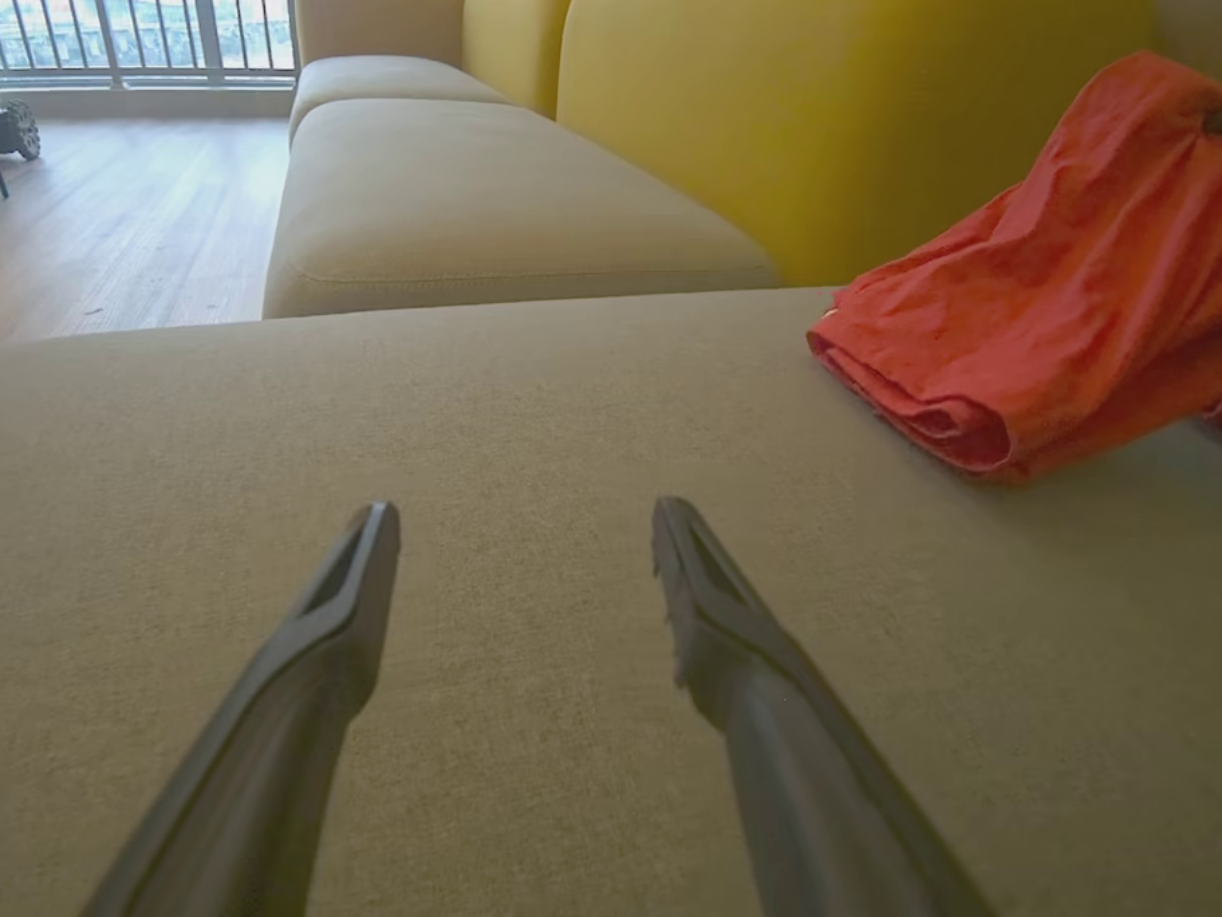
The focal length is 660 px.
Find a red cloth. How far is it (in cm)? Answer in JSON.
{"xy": [1155, 271], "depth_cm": 28.1}
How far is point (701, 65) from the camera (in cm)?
93.7
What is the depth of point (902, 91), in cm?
63.3
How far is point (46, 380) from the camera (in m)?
0.360
